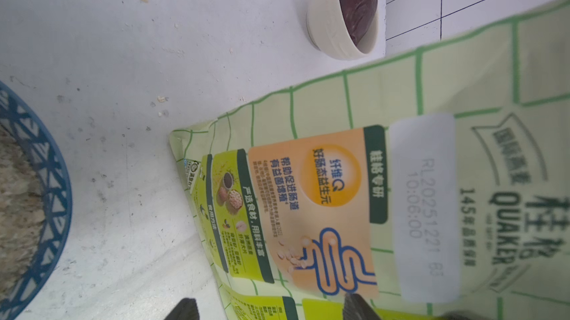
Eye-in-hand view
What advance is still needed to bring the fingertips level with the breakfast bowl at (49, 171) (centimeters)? 2.6 cm.
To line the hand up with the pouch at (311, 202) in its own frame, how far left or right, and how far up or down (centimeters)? 2.3 cm to the right, 3.4 cm up.
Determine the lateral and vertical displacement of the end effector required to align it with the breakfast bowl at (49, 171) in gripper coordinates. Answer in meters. 0.092 m to the left, 0.046 m up.
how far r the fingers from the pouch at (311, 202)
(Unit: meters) 0.046 m.
